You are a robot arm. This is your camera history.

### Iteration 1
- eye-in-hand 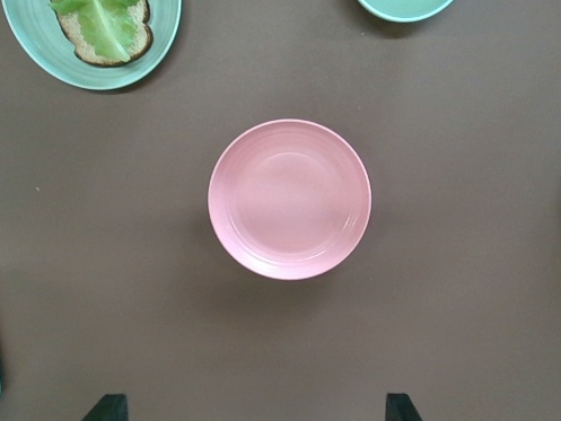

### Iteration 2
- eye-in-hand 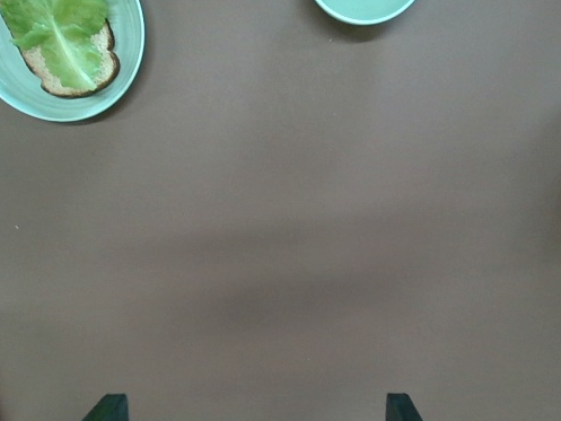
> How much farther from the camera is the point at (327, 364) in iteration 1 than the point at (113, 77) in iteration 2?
9cm
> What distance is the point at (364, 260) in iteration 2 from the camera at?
56cm
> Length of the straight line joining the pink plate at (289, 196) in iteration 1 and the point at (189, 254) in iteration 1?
15cm
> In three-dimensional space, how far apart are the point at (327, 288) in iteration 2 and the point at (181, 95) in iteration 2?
30cm
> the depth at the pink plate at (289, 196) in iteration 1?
56cm
